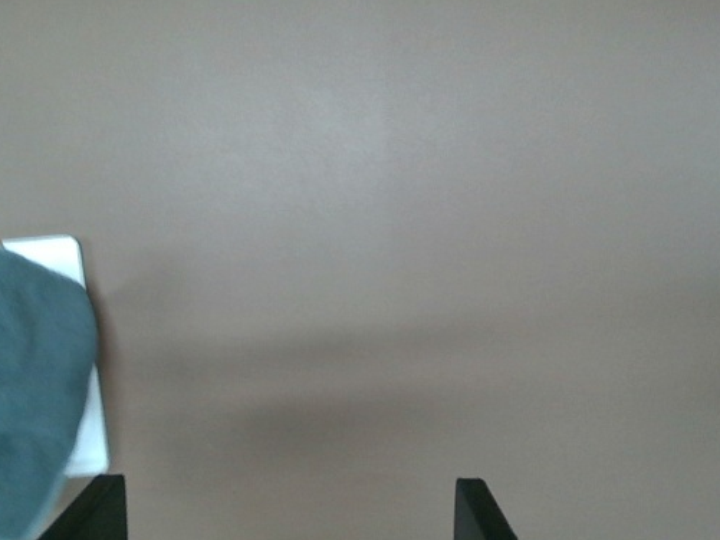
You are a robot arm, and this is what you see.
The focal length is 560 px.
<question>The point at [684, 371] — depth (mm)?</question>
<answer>582 mm</answer>
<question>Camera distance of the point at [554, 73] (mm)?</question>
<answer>543 mm</answer>
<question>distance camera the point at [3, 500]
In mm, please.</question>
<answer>432 mm</answer>
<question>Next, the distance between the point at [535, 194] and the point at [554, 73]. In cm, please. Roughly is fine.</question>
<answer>12 cm</answer>
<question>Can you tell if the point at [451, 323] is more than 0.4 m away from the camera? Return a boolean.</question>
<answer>true</answer>
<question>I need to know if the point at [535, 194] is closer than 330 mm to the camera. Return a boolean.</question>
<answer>false</answer>
